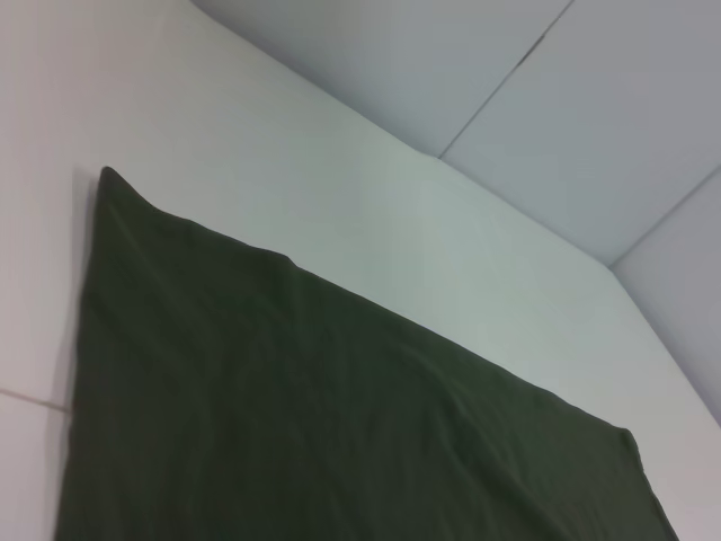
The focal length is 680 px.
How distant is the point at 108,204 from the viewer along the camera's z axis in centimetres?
39.1

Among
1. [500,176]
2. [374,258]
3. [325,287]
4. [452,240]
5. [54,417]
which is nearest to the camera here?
[54,417]

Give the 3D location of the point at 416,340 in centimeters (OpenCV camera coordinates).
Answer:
(4.6, 4.8, 49.9)

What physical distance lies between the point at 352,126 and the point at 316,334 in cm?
40.7

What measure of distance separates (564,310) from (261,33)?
0.463 metres

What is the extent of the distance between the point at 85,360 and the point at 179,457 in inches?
2.38

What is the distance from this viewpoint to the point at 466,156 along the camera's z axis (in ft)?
2.971

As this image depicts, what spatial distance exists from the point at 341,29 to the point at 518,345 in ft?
1.293

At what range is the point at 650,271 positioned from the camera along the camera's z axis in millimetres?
1030

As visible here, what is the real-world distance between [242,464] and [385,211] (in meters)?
0.386

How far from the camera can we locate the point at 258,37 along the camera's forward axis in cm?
75.4

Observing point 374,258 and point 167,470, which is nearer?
point 167,470

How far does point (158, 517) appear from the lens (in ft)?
0.889

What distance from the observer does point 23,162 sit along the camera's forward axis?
1.240 feet

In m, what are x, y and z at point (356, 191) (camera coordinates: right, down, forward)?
(0.003, -0.081, 0.654)

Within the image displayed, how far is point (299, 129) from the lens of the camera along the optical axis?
0.674 meters

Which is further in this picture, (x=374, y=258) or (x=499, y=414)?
(x=374, y=258)

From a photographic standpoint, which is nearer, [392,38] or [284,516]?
[284,516]

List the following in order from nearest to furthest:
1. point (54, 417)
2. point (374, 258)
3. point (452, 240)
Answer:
point (54, 417) → point (374, 258) → point (452, 240)

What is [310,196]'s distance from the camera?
581 mm

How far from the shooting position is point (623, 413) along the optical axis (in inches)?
27.01

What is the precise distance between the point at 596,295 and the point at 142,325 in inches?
28.67

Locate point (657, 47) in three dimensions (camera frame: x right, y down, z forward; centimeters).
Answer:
(37.0, -27.8, 84.4)
